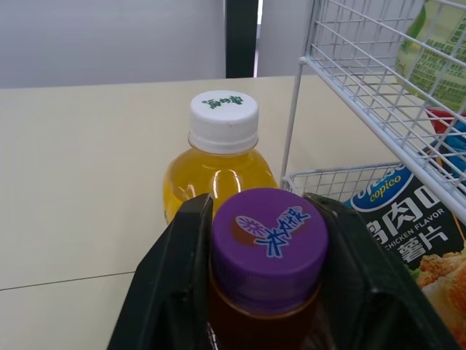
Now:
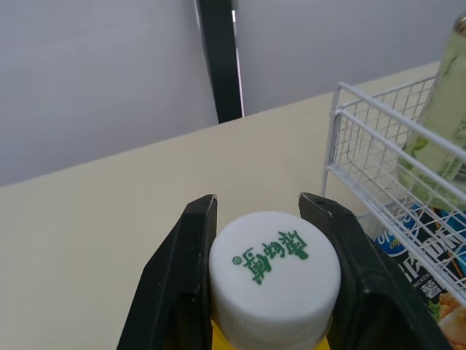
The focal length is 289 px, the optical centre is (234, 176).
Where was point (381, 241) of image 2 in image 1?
[361, 195]
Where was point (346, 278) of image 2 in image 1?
on the gripper
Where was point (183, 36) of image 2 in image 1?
out of view
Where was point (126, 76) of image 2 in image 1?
[133, 4]
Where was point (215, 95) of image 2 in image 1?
[226, 47]
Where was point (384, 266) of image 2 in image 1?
on the gripper
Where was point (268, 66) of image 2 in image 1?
[291, 28]
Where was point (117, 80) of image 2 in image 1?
[123, 6]
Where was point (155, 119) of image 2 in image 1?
[158, 62]
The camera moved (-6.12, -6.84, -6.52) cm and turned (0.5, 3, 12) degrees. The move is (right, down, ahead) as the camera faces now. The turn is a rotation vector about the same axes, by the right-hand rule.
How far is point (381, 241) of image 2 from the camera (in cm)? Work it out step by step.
In image 1: (361, 195)
Lens distortion: small
With the camera's turn undone = (361, 195) rotated by (-0.5, -3, -12) degrees = (345, 172)
Disparity in y = 172 − 241 = -69 px
Pixels from centre = 172 − 176 = -4 px
Depth = (focal length × move down − pixels from centre × move ahead) ÷ disparity = (289 × (-6.84) − (-4) × (-6.52)) ÷ (-69) = (-1976.76 − 26.08) ÷ (-69) = -2002.84 ÷ (-69) = 29.0 cm
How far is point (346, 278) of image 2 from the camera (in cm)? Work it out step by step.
In image 1: it moves with the camera, so can't triangulate
Depth by eye ≈ 6.3 cm
